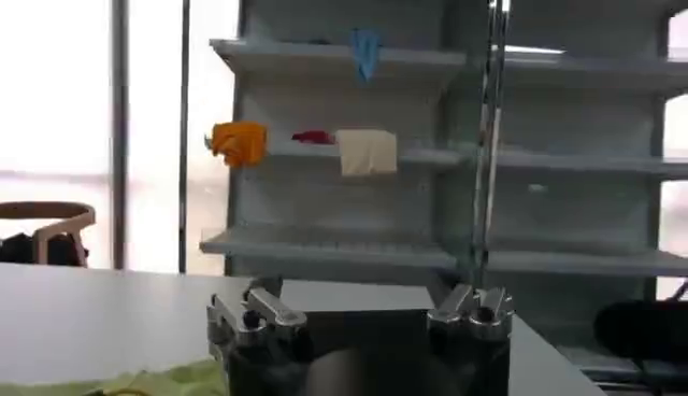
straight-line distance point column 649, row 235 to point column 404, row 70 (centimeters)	132.9
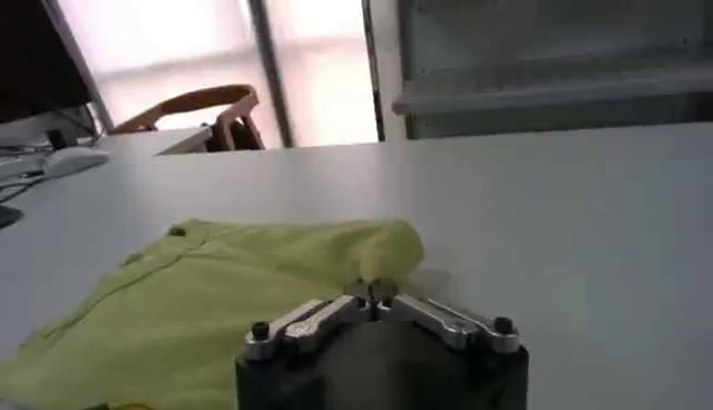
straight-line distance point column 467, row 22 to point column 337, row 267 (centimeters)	124.5
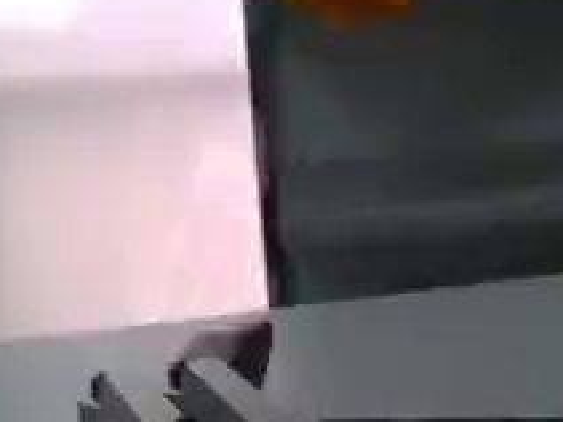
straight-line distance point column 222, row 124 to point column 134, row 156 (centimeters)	18.9
